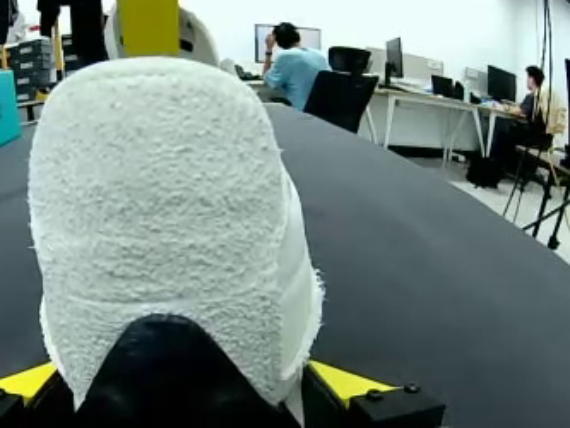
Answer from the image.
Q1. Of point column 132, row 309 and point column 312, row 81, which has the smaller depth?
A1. Point column 132, row 309, it seems.

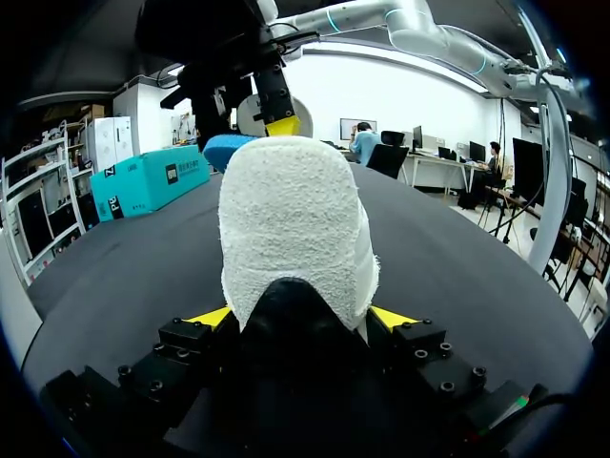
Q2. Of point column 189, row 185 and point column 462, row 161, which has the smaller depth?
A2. Point column 189, row 185, it seems.

